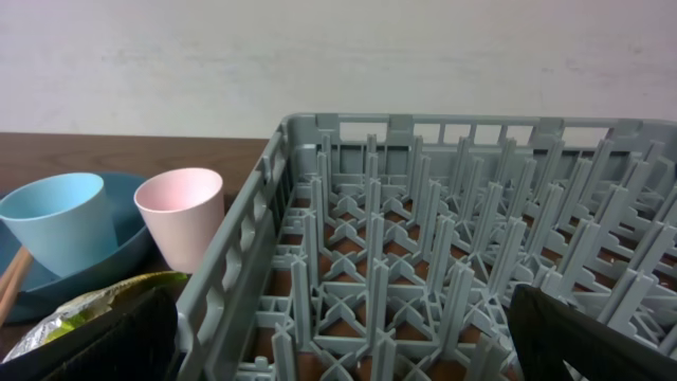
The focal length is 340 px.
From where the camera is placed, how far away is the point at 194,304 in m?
0.183

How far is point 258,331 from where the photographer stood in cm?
27.6

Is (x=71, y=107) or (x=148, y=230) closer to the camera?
(x=148, y=230)

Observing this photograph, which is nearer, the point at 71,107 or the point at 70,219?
the point at 70,219

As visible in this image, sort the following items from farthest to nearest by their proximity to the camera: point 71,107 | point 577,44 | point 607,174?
point 71,107 → point 577,44 → point 607,174

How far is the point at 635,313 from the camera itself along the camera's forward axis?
10.92 inches

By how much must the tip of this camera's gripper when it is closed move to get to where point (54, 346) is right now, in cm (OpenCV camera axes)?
(-5.0, -0.7, -3.4)

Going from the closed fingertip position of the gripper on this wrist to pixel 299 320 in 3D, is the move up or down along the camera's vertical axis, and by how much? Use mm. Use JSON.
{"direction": "down", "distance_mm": 60}

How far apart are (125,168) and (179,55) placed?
0.205 m

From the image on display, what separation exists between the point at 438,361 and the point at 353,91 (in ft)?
1.729

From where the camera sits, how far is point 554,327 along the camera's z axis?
74mm

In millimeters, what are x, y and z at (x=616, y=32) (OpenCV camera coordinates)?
(404, -225, 489)

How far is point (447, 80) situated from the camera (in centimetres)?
54.5

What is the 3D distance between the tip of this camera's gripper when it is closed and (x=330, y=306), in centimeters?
20.3

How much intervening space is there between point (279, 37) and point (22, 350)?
0.485 meters

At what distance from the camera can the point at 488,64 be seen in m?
0.527

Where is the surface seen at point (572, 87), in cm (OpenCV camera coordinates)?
(37.1, -15.9, 53.1)

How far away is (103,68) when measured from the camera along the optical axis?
23.16 inches

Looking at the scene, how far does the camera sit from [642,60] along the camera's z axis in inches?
19.80

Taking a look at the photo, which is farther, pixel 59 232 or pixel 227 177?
pixel 227 177

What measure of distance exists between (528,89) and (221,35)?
0.495 metres

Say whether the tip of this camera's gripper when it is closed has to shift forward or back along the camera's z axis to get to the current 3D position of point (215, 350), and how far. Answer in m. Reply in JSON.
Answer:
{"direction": "back", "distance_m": 0.025}

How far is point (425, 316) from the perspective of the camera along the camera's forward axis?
27.5 centimetres

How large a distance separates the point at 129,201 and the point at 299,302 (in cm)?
28.0

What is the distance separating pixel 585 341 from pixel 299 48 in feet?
1.805

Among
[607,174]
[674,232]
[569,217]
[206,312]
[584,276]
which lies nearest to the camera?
[206,312]

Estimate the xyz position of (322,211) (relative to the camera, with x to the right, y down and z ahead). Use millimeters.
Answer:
(-14, 24, 364)
